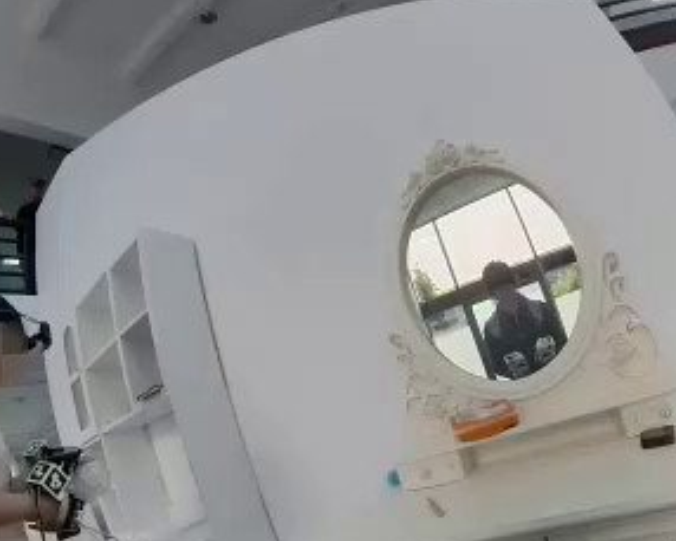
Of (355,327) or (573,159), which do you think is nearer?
(573,159)

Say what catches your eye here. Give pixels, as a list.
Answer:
- oval mirror [499,284]

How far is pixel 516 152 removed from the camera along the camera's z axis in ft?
2.90

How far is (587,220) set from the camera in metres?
0.75

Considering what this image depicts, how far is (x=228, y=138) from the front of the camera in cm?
160.7

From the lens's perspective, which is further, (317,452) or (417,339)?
(317,452)

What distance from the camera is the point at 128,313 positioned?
1.49m

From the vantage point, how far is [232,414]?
1.31 metres

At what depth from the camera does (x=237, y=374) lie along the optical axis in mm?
1340

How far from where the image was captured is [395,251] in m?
1.01

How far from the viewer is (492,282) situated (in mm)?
869

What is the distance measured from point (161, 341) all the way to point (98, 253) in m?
1.32

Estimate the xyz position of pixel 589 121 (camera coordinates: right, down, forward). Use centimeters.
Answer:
(61.7, -43.5, 81.3)

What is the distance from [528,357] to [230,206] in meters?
1.24

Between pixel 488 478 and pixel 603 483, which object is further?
pixel 488 478

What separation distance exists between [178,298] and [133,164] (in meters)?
1.17

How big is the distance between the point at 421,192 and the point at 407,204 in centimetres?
5.0

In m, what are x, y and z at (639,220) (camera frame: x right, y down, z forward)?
(0.694, -0.171, 0.694)
